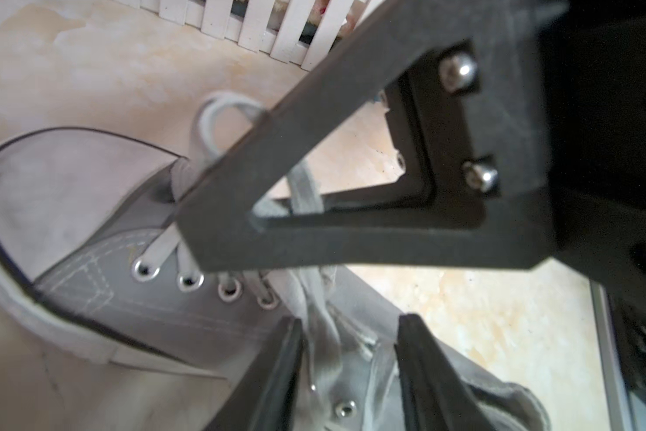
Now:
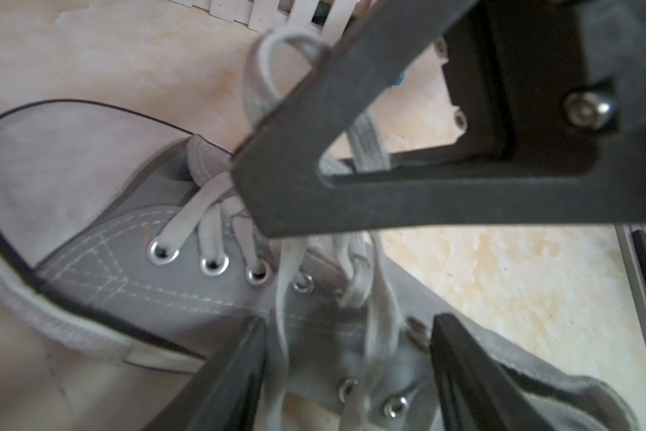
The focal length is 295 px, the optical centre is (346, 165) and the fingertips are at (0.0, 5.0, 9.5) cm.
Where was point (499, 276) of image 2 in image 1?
[463, 286]
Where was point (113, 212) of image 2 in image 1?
[103, 234]
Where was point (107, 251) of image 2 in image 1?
[96, 268]
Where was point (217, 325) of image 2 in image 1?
[190, 335]
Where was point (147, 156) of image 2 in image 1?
[134, 182]
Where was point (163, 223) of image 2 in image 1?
[147, 244]
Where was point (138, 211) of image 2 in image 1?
[125, 233]
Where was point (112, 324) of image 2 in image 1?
[100, 330]
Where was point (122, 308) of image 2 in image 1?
[108, 318]
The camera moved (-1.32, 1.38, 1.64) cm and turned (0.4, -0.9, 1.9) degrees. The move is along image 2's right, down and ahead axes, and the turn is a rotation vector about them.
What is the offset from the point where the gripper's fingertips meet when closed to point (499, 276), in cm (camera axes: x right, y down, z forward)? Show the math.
Match in image 1: (463, 286)
Lens distortion: small
With the camera's turn undone = (463, 286) rotated by (-0.4, 0.9, -1.9) degrees = (473, 285)
Shift in x = 473 - 499 = -26 px
Pixels from centre = 473 - 346 = 127 px
Depth = (focal length * move right - pixels from centre * move ahead) / shift = (295 * (-1.32) - 127 * 1.64) / (-26) = (-389.4 - 208.28) / (-26) = -597.68 / (-26) = 23.0 cm
Right of the camera: about 11.9 cm
Down from the camera: about 8.1 cm
Offset = (right, down, depth) - fingertips = (11.9, 8.1, 23.0) - (0.0, 5.0, 9.5) = (11.9, 3.1, 13.5) cm
Would closing now pinch that exact spot? no
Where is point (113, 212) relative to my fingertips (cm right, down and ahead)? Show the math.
Match in image 1: (103, 234)
Lens distortion: small
With the camera's turn undone = (103, 234) rotated by (-0.4, 0.9, -1.9) degrees = (113, 243)
Shift in y = 243 - 212 = 31 px
Pixels from centre = 243 - 165 = 78 px
Depth = (focal length * move down - pixels from centre * move ahead) / shift = (295 * 1.38 - 78 * 1.64) / 31 = (407.1 - 127.92) / 31 = 279.18 / 31 = 9.0 cm
Right of the camera = (x - centre x) * depth / focal length = (113 - 346) * 9.0 / 295 = -7.1 cm
Down from the camera = (y - centre y) * depth / focal length = (212 - 165) * 9.0 / 295 = 1.4 cm
Offset = (right, down, depth) - fingertips = (-7.1, 1.4, 9.0) - (0.0, 5.0, 9.5) = (-7.1, -3.6, -0.5) cm
Would closing now pinch that exact spot? no
